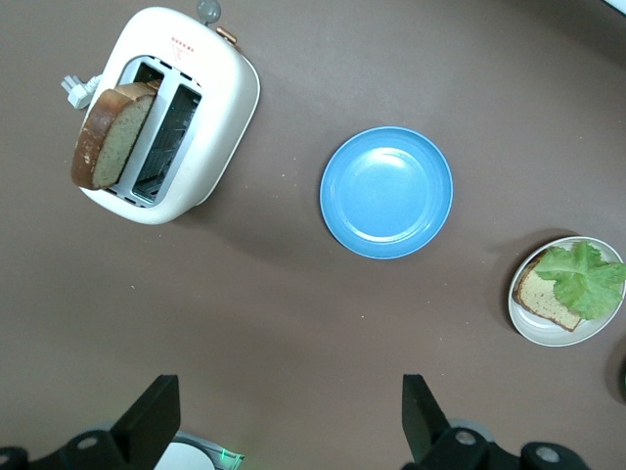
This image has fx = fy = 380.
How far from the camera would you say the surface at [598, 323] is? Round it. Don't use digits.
sixty-six centimetres
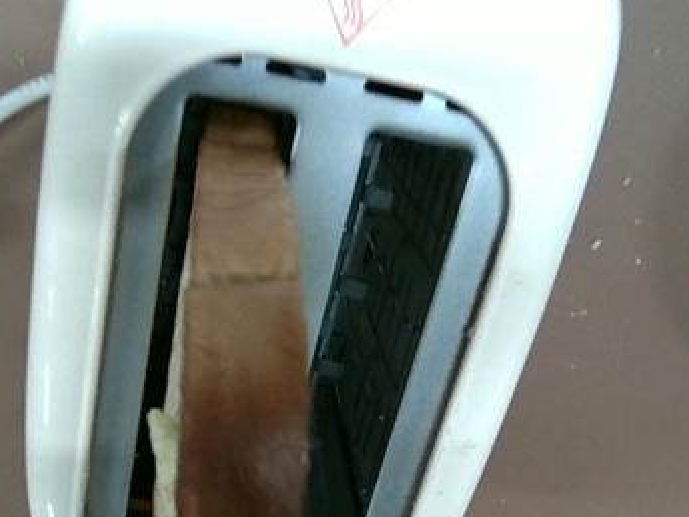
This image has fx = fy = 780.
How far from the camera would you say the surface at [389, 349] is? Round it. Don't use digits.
twenty-one centimetres
